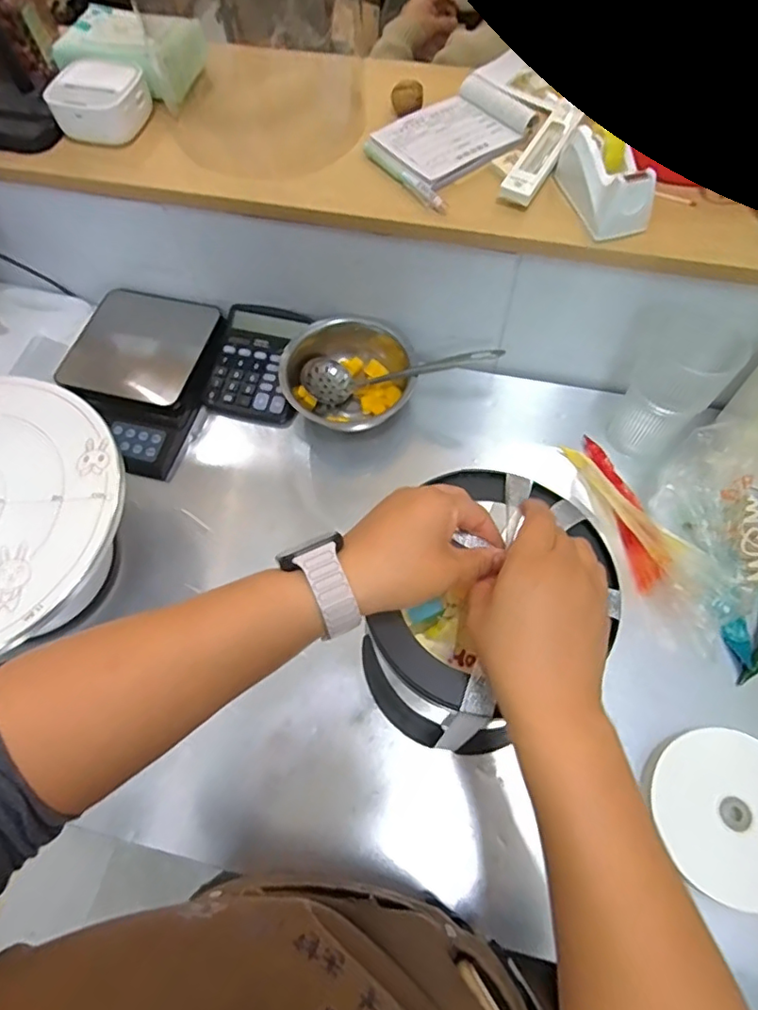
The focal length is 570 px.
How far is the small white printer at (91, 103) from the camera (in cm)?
63.8
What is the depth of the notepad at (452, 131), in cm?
62.4
